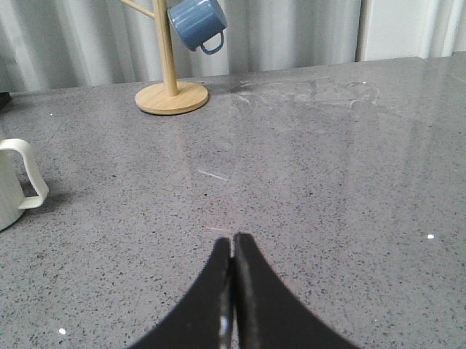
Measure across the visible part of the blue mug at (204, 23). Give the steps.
Physical size ≈ 7.6 cm
Edges: (181, 37), (223, 12)
Apparent size = √((223 − 181)² + (37 − 12)²) = 49 px
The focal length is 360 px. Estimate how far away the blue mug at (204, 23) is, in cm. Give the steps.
Distance = focal length × physical size ÷ apparent size = 360 × 7.6 ÷ 49 = 55.8 cm
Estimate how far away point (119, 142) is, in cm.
51.2
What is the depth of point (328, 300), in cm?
27.0
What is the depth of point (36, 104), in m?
0.661
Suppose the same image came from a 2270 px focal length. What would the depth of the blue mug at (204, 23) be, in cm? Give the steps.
Distance = focal length × physical size ÷ apparent size = 2270 × 7.6 ÷ 49 = 352.1 cm
